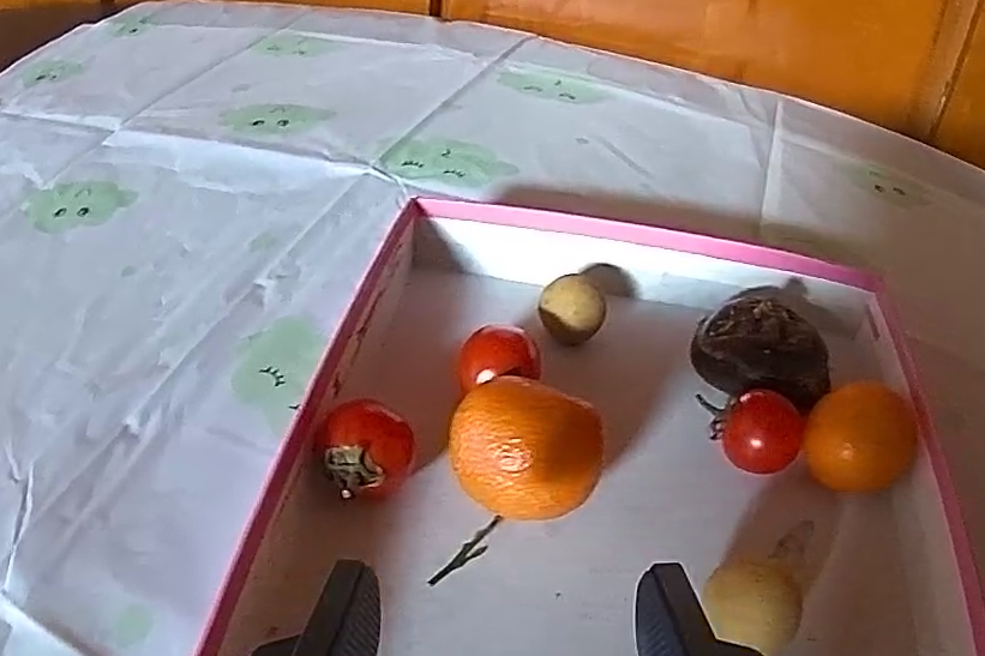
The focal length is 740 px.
(1) If some code reports x(the dark wrinkled fruit seen at (752, 342)) < x(the large orange seen at (526, 445)) for this photo, which way across the image, right or left, does its x-axis run?
A) left B) right
Solution: A)
(2) To get the dark wrinkled fruit seen at (752, 342) out of the picture by the longest sideways route, do I slide it left or right?
A) left B) right
Solution: A)
